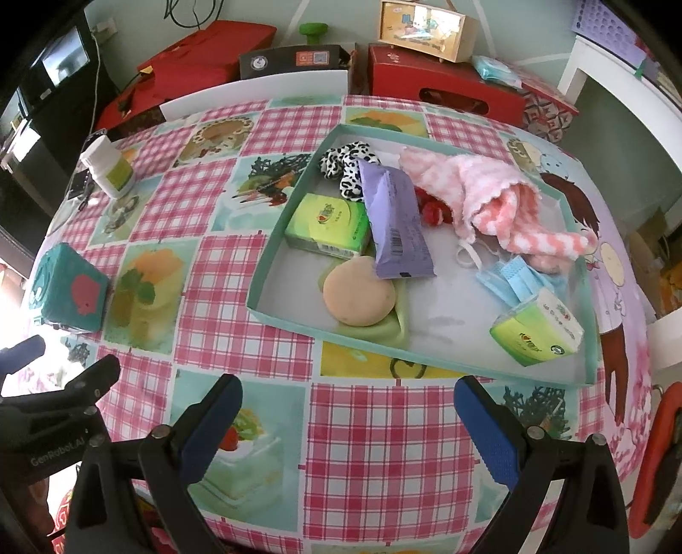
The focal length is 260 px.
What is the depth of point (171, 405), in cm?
16.8
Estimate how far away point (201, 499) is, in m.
0.135
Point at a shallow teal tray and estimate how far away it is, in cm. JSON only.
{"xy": [273, 272], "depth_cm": 20.6}
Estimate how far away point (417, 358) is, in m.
0.168
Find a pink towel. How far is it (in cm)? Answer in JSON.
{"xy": [489, 191], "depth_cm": 17.6}
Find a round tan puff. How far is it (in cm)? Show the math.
Location: (358, 292)
Edges: (335, 266), (380, 321)
Apparent size = sqrt((380 - 335)^2 + (321 - 266)^2) = 71 px
True size: about 5.1 cm
Depth = focal length * true size / apparent size = 260 * 5.1 / 71 = 18.7 cm
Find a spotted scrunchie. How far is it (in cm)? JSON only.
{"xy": [345, 164], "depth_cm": 20.4}
